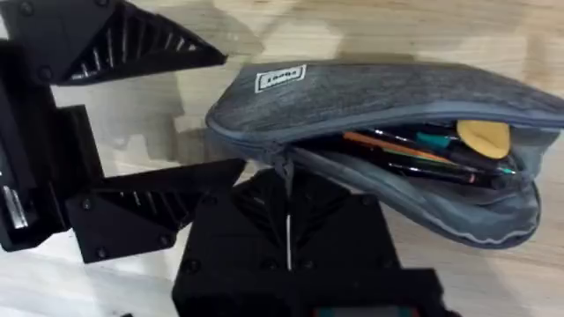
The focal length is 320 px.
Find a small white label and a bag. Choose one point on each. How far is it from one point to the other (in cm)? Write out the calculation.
Small white label: pixel (273, 78), depth ≈ 22.4 cm
Bag: pixel (291, 102), depth ≈ 20.5 cm
Difference in the image plane ≈ 2.3 cm
Depth difference = 22.4 − 20.5 = 1.9 cm
Straight-line distance = √(difference in the image plane² + depth difference²) = √(2.3² + 1.9²) = 3.0 cm
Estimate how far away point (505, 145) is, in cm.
22.4
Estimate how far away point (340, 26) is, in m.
0.25
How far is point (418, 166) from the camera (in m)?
0.24
